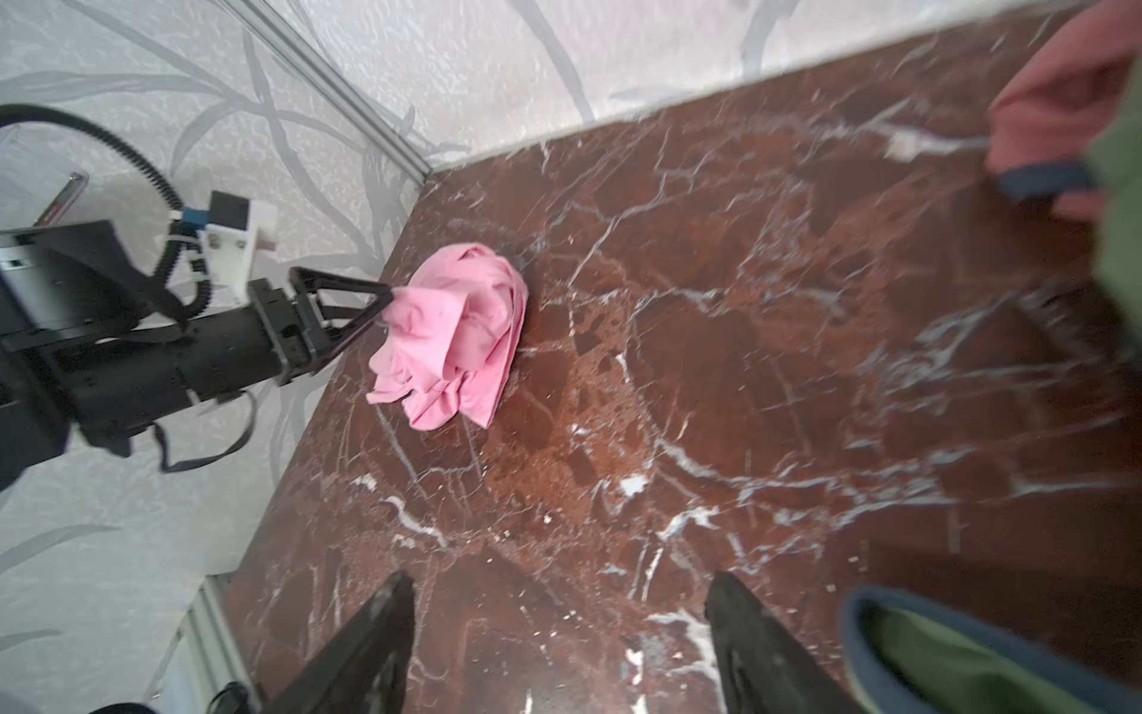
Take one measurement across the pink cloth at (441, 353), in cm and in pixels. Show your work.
True size ≈ 19.4 cm
Edge pixels: (418, 429), (475, 243)
Apparent size = √((475 − 418)² + (429 − 243)²) = 195 px
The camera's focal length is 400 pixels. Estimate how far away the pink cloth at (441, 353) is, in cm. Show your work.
Depth = focal length × true size ÷ apparent size = 400 × 19.4 ÷ 195 = 39.8 cm
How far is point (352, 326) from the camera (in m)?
0.332
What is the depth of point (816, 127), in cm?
32.4
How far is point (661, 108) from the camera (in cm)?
44.0
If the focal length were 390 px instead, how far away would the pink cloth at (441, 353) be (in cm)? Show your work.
Depth = focal length × true size ÷ apparent size = 390 × 19.4 ÷ 195 = 38.8 cm
